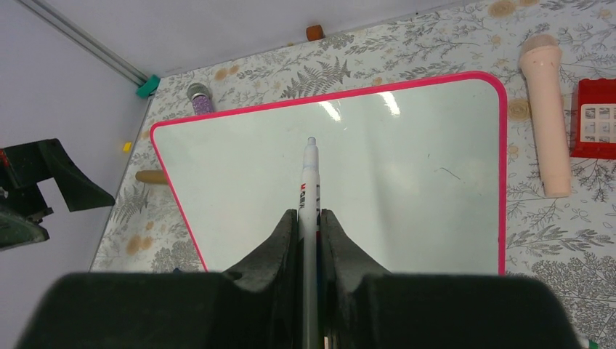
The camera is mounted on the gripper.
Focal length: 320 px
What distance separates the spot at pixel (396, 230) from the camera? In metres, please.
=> roughly 0.333 m
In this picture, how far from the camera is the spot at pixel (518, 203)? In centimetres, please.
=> roughly 41.1 cm
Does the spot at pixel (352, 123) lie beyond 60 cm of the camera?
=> no
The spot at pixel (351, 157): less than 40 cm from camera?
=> yes
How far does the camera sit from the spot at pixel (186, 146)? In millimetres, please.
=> roughly 405 mm
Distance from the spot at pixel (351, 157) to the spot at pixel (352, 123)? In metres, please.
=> roughly 0.036 m
